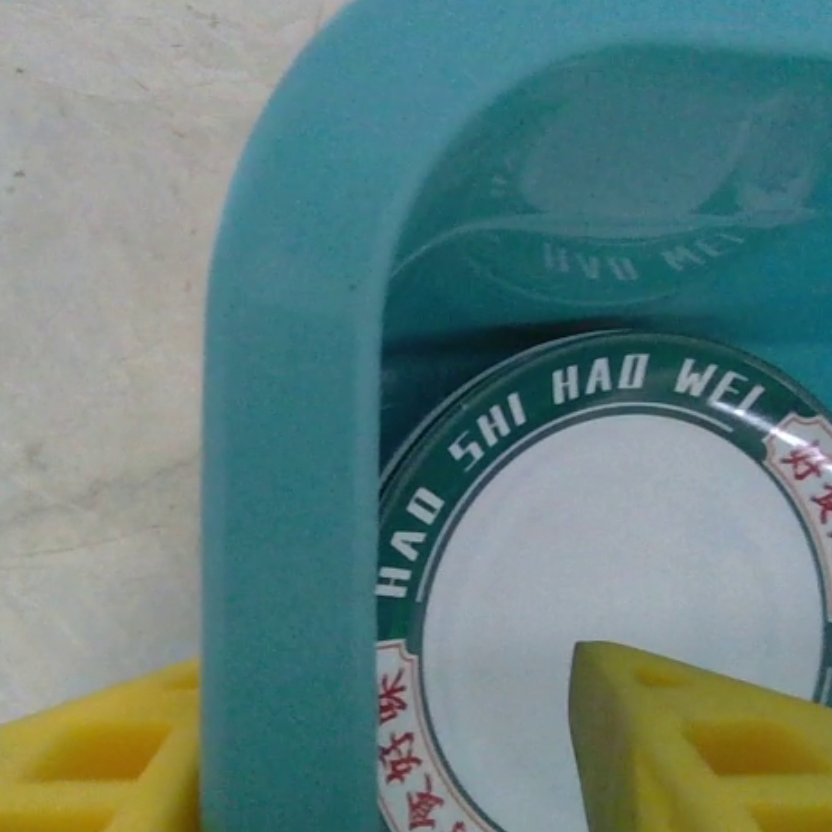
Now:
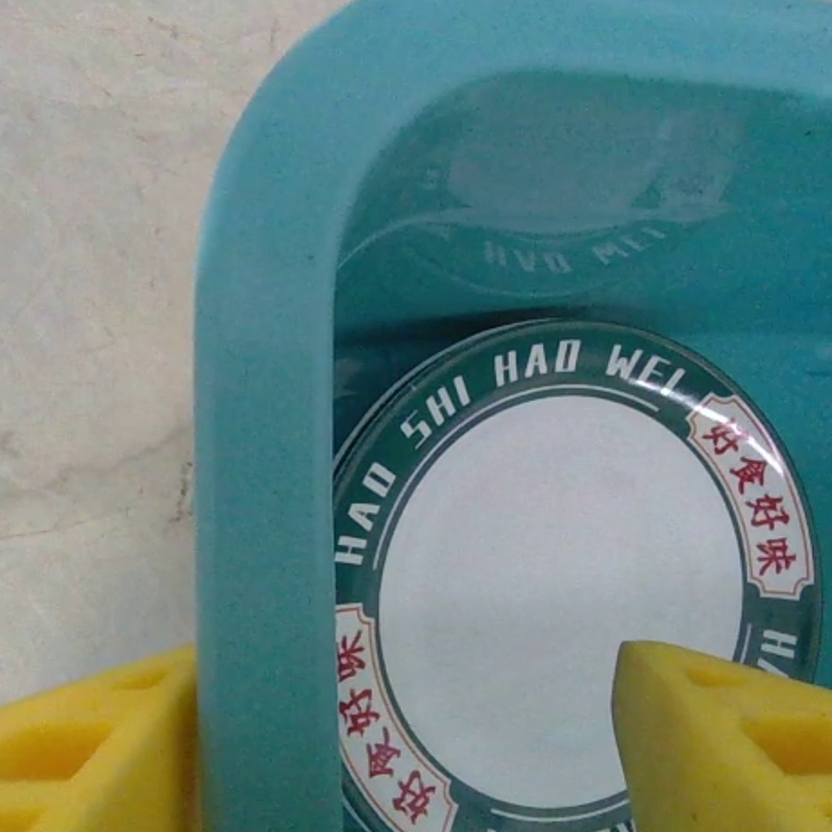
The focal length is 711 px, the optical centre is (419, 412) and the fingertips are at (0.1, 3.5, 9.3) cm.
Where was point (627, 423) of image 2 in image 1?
[697, 445]
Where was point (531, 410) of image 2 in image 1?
[592, 431]
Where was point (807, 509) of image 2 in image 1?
out of view
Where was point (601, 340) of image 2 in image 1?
[671, 354]
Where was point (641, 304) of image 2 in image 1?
[713, 313]
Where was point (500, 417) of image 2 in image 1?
[558, 438]
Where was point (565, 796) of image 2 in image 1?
out of view
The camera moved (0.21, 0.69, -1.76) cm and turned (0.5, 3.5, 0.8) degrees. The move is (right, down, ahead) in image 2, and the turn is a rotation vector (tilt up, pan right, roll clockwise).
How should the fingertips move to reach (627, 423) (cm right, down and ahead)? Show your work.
Same point in image 1: (697, 445)
Lens distortion: small
Without the rotation = (697, 445) rotated by (-0.5, -3.5, -0.8) degrees = (649, 447)
Parallax in y = 447 - 423 = 24 px
Pixels from centre = 447 - 412 = 35 px
Depth = (focal length * move down - pixels from centre * move ahead) / parallax = (711 * 0.69 - 35 * (-1.76)) / 24 = (490.59 - (-61.6)) / 24 = 552.19 / 24 = 23.0 cm
Right of the camera = (x - centre x) * depth / focal length = (627 - 419) * 23.0 / 711 = 6.7 cm
Down from the camera = (y - centre y) * depth / focal length = (423 - 412) * 23.0 / 711 = 0.4 cm
From the fingertips = (right, down, depth) - fingertips = (6.7, 0.4, 23.0) - (0.1, 3.5, 9.3) = (6.6, -3.1, 13.7) cm
Between the fingers? no
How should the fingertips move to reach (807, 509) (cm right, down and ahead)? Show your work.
Same point in image 1: out of view, so can't triangulate
Estimated depth ~ 24.7 cm
Right of the camera = (x - centre x) * depth / focal length = (807 - 419) * 24.7 / 711 = 13.5 cm
Down from the camera = (y - centre y) * depth / focal length = (509 - 412) * 24.7 / 711 = 3.4 cm
From the fingertips = (right, down, depth) - fingertips = (13.5, 3.4, 24.7) - (0.1, 3.5, 9.3) = (13.4, -0.1, 15.4) cm
Between the fingers? no
